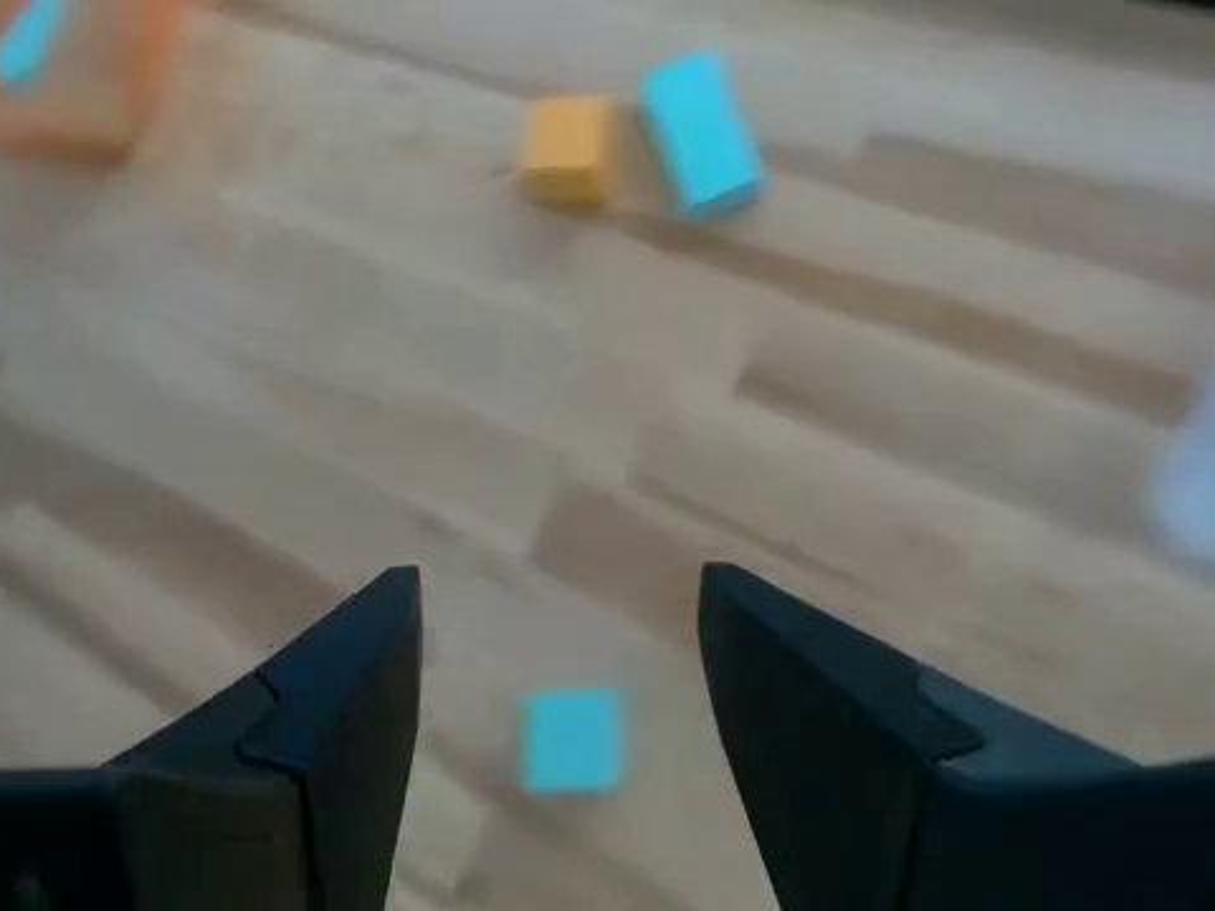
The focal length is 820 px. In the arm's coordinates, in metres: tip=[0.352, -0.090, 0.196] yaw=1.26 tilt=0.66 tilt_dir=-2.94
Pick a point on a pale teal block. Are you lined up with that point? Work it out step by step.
Pale teal block: pixel (24, 49)
Where the gripper would land, going straight down: (722, 621)
Offset right in the image ≈ -0.297 m
Offset up in the image ≈ 0.262 m
Image right, in the arm's axes = (cos(yaw), sin(yaw)) = (cos(1.26), sin(1.26)) = (0.306, 0.952)
Image up, in the arm's axes = (-sin(yaw), cos(yaw)) = (-0.952, 0.306)
Move = offset right × image right + offset up × image up = -0.297 × (0.306, 0.952) + 0.262 × (-0.952, 0.306) = (-0.340, -0.203) m
New position = tip + move = (0.352, -0.090) + (-0.340, -0.203) = (0.012, -0.293) m
Length of the move = √((-0.340)² + (-0.203)²) = 0.396 m
Lined up (within 0.02 m)? 0.396 ≥ 0.02, so no
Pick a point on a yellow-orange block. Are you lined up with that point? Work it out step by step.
Yellow-orange block: pixel (568, 122)
Where the gripper would land, going straight down: (722, 621)
Offset right in the image ≈ -0.045 m
Offset up in the image ≈ 0.190 m
Image right, in the arm's axes = (cos(yaw), sin(yaw)) = (cos(1.26), sin(1.26)) = (0.306, 0.952)
Image up, in the arm's axes = (-sin(yaw), cos(yaw)) = (-0.952, 0.306)
Move = offset right × image right + offset up × image up = -0.045 × (0.306, 0.952) + 0.190 × (-0.952, 0.306) = (-0.195, 0.015) m
New position = tip + move = (0.352, -0.090) + (-0.195, 0.015) = (0.157, -0.075) m
Length of the move = √((-0.195)² + 0.015²) = 0.196 m
Lined up (within 0.02 m)? 0.196 ≥ 0.02, so no
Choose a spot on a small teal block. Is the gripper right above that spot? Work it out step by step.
Small teal block: pixel (697, 122)
Where the gripper would land, going straight down: (722, 621)
Offset right in the image ≈ 0.002 m
Offset up in the image ≈ 0.190 m
Image right, in the arm's axes = (cos(yaw), sin(yaw)) = (cos(1.26), sin(1.26)) = (0.306, 0.952)
Image up, in the arm's axes = (-sin(yaw), cos(yaw)) = (-0.952, 0.306)
Move = offset right × image right + offset up × image up = 0.002 × (0.306, 0.952) + 0.190 × (-0.952, 0.306) = (-0.180, 0.060) m
New position = tip + move = (0.352, -0.090) + (-0.180, 0.060) = (0.172, -0.030) m
Length of the move = √((-0.180)² + 0.060²) = 0.190 m
Lined up (within 0.02 m)? 0.190 ≥ 0.02, so no
